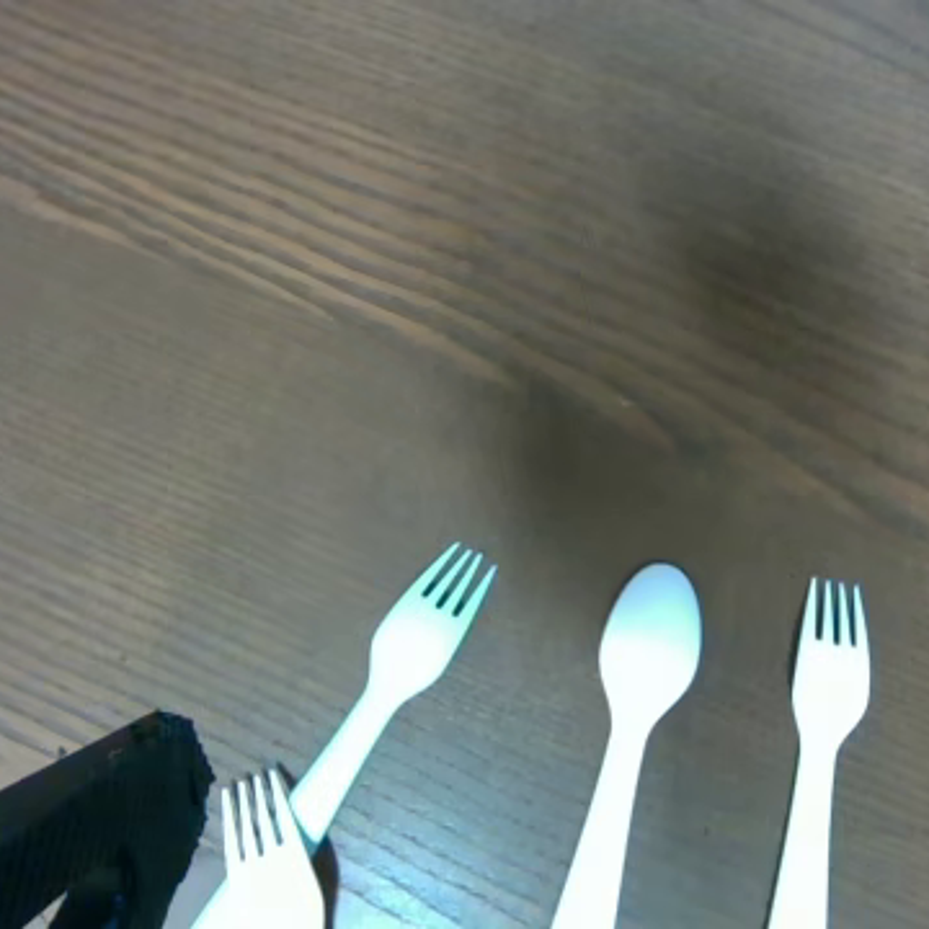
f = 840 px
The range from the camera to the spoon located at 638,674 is 28.1 cm.
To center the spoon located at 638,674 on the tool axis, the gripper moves 1.7 cm to the right and 11.4 cm down.
